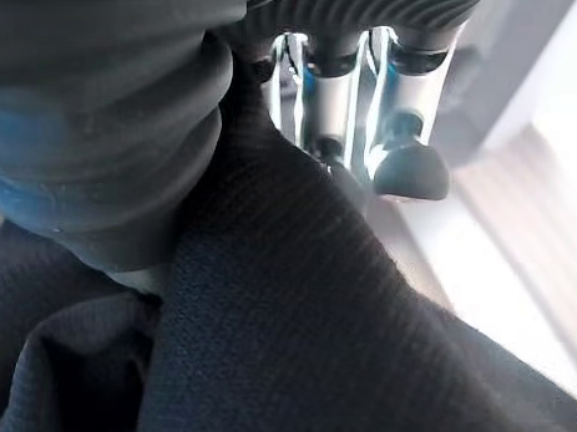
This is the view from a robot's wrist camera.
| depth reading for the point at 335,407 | 4.7cm |
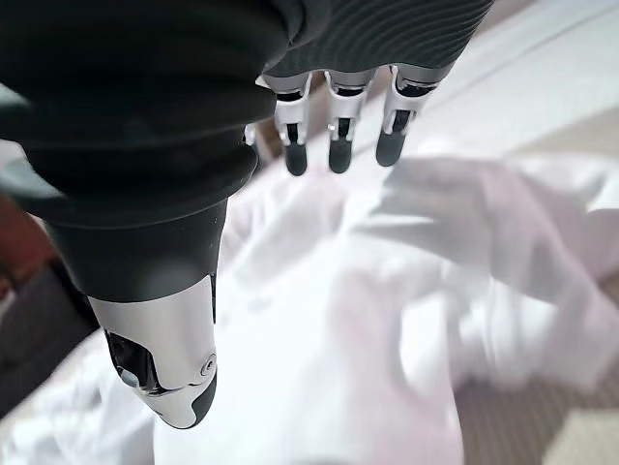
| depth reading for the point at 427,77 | 12.5cm |
